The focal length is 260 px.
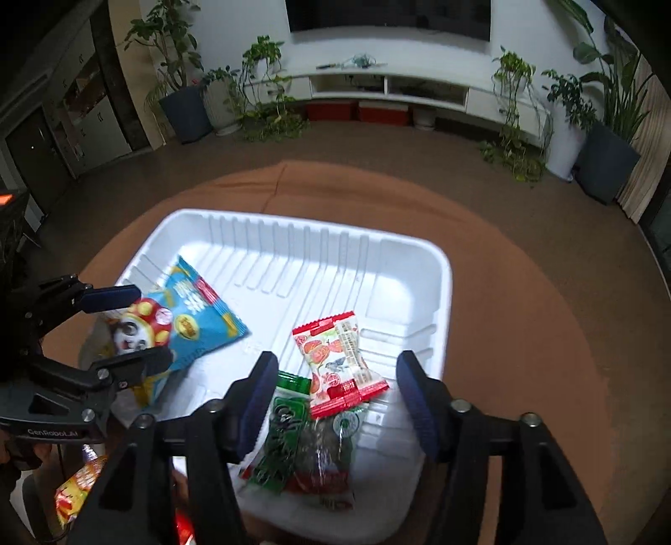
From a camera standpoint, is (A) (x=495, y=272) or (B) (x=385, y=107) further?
(B) (x=385, y=107)

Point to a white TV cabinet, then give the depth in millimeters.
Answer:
(399, 84), 1228 millimeters

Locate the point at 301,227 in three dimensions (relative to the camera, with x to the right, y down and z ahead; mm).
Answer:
(-27, -49, 196)

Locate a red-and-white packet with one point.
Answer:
[340,361]

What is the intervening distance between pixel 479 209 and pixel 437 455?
3.642 feet

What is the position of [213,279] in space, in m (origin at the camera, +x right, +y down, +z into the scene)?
(-0.108, -0.009, 0.211)

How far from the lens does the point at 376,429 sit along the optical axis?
0.130 metres

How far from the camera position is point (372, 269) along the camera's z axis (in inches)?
7.73

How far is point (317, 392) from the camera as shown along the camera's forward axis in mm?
142

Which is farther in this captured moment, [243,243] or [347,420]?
[243,243]

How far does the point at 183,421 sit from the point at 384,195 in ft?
0.843

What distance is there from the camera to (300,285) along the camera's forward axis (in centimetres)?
19.8

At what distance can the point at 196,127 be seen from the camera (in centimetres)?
161.9

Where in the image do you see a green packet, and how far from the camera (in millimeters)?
[294, 440], 127 millimeters

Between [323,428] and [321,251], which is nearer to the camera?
[323,428]

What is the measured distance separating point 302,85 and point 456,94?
98.1cm

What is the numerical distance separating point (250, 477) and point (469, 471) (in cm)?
13.1

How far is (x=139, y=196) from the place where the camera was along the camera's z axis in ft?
4.526

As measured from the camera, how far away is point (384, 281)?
0.626 ft

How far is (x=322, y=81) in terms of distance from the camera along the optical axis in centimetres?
132.2
